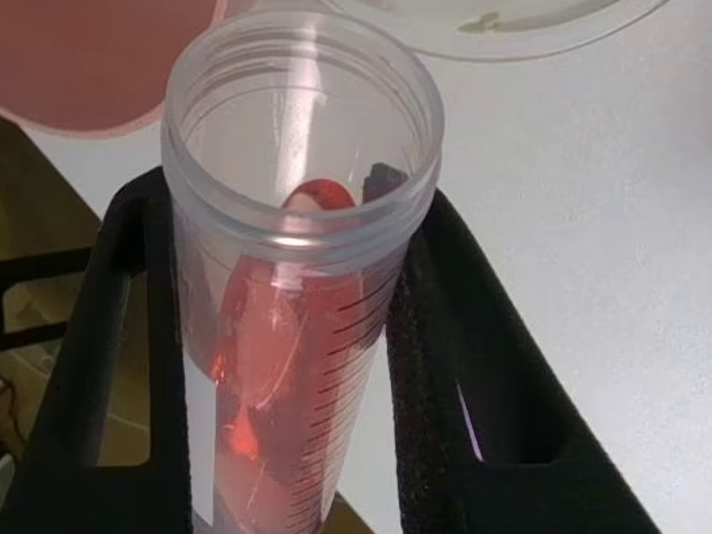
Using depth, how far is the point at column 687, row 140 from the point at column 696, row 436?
Around 103 millimetres.

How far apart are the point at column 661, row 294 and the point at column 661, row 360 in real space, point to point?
Around 25 millimetres.

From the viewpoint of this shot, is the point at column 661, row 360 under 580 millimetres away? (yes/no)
Yes.

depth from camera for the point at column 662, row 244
Around 263 millimetres.

